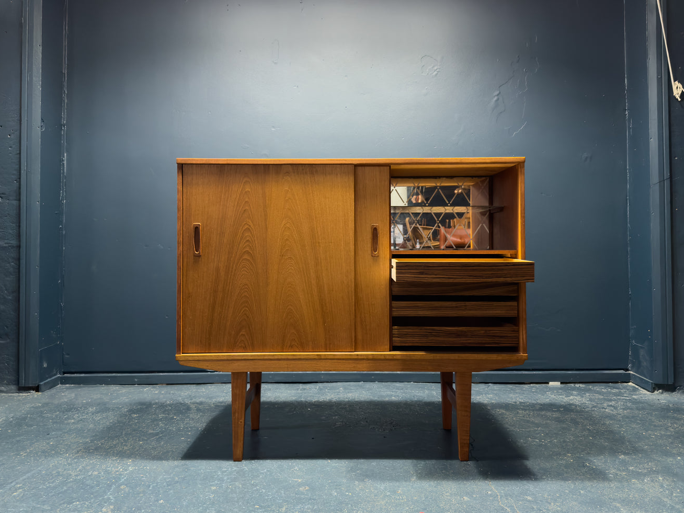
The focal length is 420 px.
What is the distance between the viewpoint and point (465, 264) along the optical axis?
4.93 ft

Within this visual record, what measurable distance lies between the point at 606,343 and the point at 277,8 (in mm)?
3008

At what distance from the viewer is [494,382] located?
2630 mm

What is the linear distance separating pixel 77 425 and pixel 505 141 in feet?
9.34

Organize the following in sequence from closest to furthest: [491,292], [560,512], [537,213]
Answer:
[560,512] → [491,292] → [537,213]

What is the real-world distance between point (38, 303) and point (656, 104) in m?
3.86

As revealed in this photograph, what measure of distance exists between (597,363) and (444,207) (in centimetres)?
168

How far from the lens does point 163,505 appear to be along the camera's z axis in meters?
1.34

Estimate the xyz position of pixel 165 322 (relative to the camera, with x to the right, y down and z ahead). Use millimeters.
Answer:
(-1121, 423, 2695)

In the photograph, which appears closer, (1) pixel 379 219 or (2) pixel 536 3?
(1) pixel 379 219

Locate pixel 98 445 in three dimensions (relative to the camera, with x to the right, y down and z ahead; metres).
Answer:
(-1.03, 0.79, 1.79)

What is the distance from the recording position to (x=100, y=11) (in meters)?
2.72

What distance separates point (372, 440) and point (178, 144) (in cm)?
212

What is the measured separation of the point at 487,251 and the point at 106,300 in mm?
2334

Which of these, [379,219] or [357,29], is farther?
[357,29]

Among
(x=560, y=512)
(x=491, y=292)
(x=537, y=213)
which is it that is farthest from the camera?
(x=537, y=213)

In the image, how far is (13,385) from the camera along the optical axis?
99.0 inches

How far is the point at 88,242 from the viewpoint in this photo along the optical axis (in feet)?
8.87

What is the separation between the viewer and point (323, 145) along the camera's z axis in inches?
107

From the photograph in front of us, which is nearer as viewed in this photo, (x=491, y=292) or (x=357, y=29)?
(x=491, y=292)

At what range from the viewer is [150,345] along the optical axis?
2690mm

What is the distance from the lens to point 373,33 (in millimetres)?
2708

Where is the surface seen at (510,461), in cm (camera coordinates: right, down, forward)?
(65, 79, 161)
